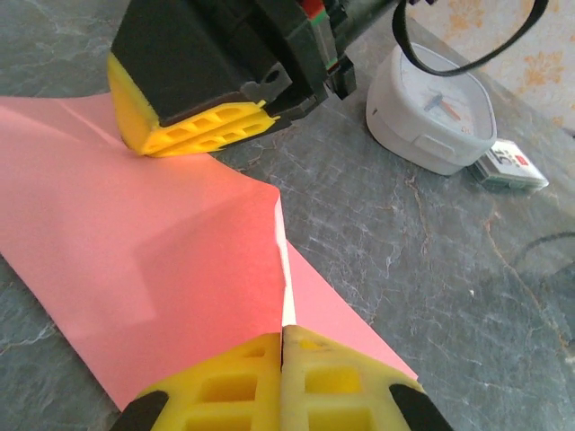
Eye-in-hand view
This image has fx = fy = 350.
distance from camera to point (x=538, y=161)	37.9 cm.
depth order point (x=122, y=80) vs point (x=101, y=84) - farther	Point (x=101, y=84).
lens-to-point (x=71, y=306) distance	11.4 cm.
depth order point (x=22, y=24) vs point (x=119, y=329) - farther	Point (x=22, y=24).
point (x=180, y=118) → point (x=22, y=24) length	13.2 cm.
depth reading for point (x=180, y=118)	12.6 cm.
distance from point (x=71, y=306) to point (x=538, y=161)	44.4 cm.
